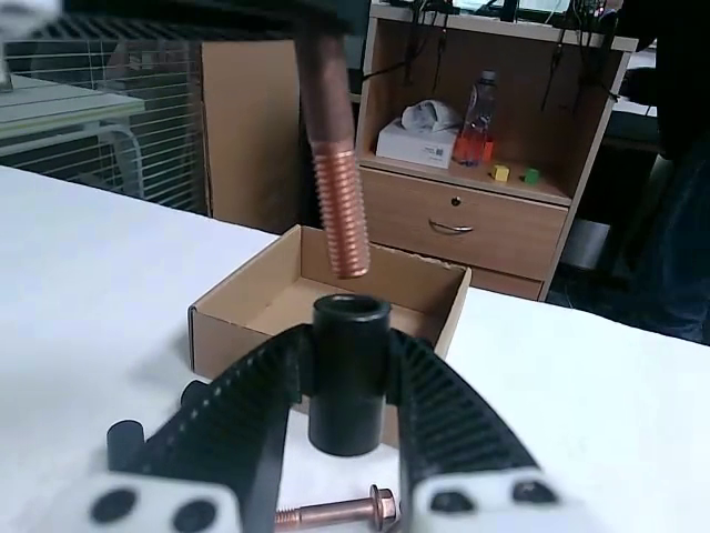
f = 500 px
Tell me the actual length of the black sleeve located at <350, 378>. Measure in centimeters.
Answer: 4.3 centimeters
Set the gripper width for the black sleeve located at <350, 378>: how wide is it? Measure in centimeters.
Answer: 1.9 centimeters
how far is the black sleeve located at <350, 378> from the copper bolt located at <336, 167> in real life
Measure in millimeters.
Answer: 54 millimeters
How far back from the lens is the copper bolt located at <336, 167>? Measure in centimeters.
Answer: 10.1 centimeters
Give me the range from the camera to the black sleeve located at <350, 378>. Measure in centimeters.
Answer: 12.5 centimeters
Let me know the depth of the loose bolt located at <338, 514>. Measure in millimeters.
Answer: 238 millimeters
